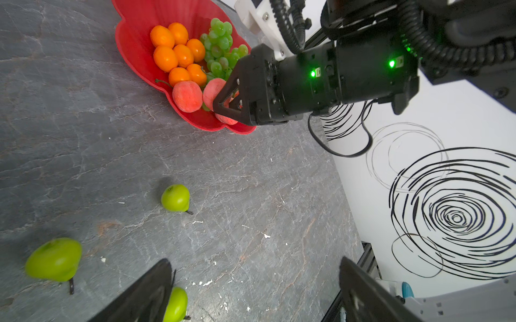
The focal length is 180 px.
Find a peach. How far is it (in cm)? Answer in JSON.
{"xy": [187, 93], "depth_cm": 23.6}
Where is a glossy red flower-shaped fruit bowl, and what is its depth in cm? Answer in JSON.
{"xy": [142, 14], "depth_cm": 24.6}
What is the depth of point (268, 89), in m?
0.171
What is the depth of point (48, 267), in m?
0.138
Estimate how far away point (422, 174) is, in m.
0.526
